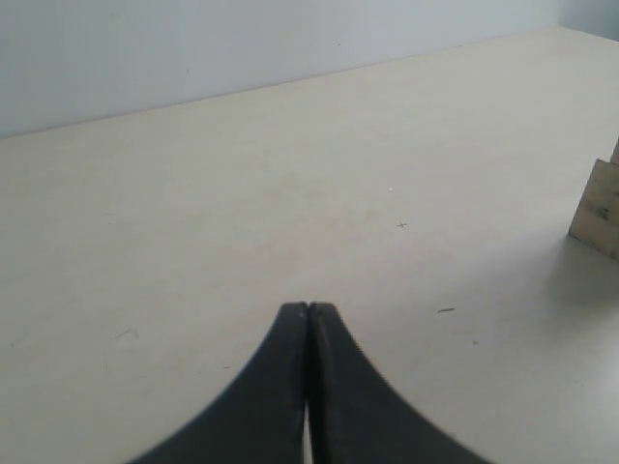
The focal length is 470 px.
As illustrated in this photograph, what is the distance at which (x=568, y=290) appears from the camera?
35.1 centimetres

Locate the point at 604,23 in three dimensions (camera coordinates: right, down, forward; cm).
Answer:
(63.2, -39.9, 102.4)

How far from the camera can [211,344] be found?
1.070 feet

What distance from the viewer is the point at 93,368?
1.031ft

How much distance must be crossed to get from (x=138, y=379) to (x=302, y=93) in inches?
18.67

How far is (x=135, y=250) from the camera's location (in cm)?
40.9

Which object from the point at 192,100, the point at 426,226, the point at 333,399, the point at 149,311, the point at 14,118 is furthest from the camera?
the point at 192,100

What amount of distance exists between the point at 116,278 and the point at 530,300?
315 millimetres

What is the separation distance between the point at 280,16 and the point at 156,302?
1.523 ft

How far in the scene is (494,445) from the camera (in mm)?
261

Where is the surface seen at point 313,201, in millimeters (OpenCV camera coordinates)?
(6, -9, 456)

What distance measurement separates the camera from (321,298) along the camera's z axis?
1.172 feet

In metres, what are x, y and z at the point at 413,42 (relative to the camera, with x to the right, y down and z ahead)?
(0.175, -0.279, 0.792)

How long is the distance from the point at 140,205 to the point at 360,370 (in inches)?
16.41

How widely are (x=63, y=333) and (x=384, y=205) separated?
0.282 meters

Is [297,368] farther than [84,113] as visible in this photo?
No

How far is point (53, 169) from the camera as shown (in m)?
0.521

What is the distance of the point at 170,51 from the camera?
0.623 m

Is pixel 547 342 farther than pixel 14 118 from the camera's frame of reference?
No

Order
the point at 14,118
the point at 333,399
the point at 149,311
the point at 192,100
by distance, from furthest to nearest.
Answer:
the point at 192,100, the point at 14,118, the point at 149,311, the point at 333,399

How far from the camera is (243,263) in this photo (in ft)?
1.279

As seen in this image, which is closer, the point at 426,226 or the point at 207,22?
the point at 426,226

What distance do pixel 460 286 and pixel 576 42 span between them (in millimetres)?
701
